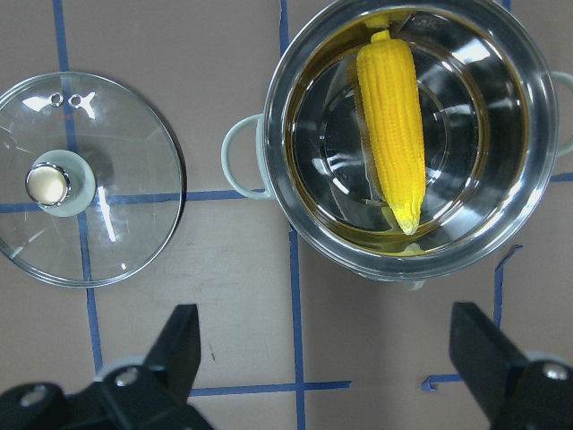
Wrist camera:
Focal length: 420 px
- Which way would you flick the lid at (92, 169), left or right from the camera's view, to shrink its gap to the corn? Answer in JSON.
- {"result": "right"}
- Of the corn or the lid, which would a right-moving sweep hit last? Answer in JSON.
- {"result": "the corn"}
- If arms enter from the left and right edges of the photo and the nearer arm always does the grasp, should the right arm take the pot at (488, 100)? Answer in JSON.
- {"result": "yes"}
